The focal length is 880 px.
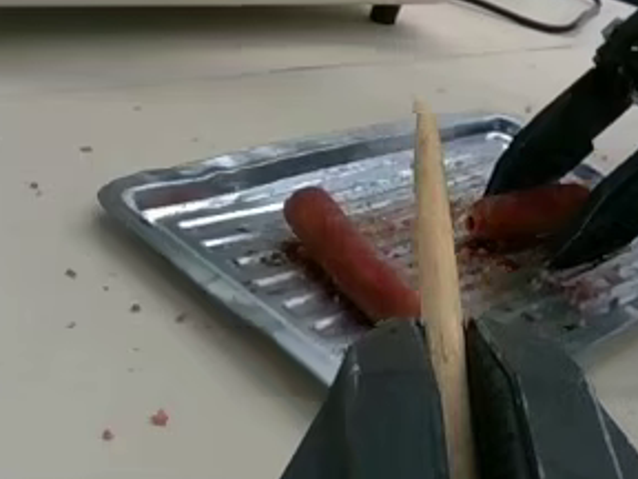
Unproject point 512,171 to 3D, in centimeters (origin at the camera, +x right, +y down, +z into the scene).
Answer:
(7.5, -2.6, 34.0)

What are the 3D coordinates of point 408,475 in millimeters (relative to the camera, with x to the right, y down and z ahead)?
(7, 18, 66)

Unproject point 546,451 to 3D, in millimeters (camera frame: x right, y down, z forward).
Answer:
(18, 17, 68)

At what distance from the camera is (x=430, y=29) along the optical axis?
23.93 inches

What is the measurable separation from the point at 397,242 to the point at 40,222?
0.382ft

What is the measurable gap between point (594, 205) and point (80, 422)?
0.189m

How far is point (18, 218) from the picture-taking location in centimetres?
28.4

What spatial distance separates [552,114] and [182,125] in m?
0.151

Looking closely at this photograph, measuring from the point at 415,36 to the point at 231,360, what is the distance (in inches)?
15.42

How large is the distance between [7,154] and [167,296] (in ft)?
0.323

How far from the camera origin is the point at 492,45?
1.992ft

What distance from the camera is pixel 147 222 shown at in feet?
0.916

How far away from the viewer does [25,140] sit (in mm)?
332

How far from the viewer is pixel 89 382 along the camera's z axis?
223 mm

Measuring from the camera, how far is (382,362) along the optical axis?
0.080m

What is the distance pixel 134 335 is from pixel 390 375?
0.175m

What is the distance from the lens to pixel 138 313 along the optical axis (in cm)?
25.2

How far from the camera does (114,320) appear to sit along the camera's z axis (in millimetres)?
247
